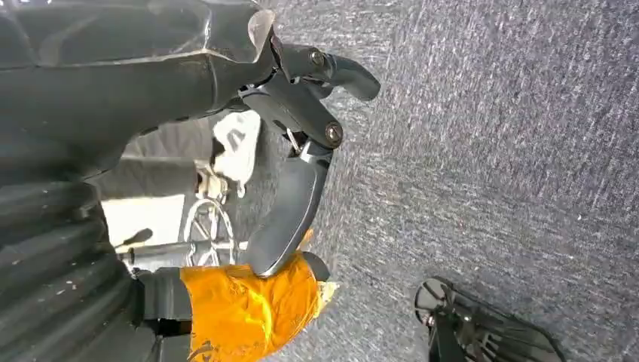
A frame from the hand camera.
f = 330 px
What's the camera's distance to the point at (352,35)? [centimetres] About 71.4 centimetres
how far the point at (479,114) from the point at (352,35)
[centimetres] About 33.5 centimetres
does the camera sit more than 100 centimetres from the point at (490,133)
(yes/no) No
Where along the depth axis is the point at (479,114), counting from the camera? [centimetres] About 53.4 centimetres
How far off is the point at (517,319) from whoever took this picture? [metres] About 0.480 metres
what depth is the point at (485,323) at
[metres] About 0.494 metres
